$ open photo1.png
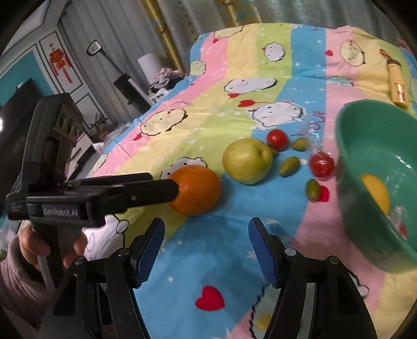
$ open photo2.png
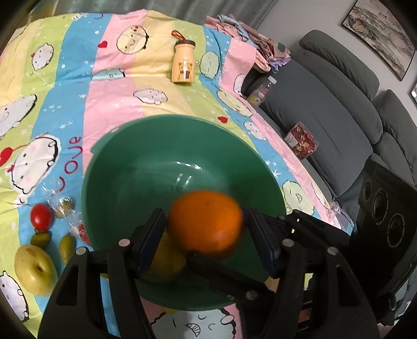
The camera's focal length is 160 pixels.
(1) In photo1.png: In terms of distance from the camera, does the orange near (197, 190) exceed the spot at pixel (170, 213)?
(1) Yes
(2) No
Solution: (2)
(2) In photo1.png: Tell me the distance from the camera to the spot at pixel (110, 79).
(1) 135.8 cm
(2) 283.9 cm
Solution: (1)
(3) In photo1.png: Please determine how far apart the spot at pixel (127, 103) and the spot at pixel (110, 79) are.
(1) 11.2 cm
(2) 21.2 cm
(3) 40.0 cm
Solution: (3)
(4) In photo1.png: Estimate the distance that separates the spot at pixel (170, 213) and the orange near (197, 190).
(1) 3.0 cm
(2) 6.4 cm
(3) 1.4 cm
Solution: (2)
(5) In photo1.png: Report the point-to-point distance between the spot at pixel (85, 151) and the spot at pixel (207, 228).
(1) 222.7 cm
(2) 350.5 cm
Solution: (1)
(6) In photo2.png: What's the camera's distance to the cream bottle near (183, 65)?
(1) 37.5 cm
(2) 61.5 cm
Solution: (1)
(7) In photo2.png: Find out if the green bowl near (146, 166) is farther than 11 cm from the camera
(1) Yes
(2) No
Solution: (1)
